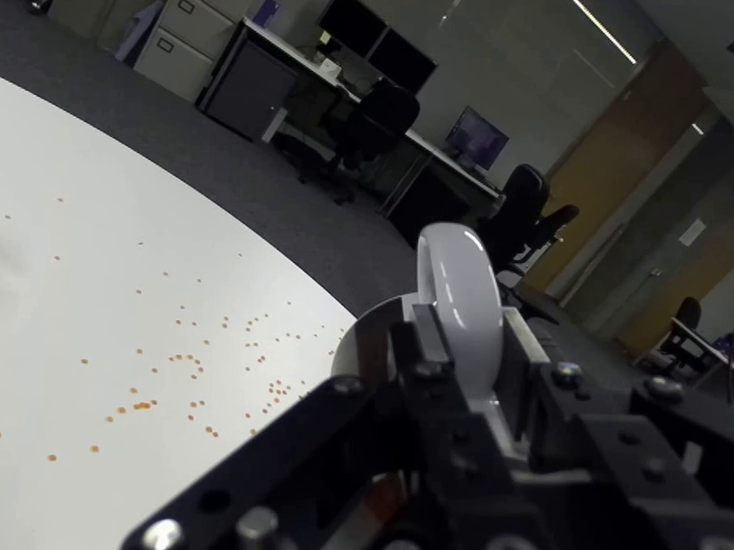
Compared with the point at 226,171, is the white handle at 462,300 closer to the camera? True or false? True.
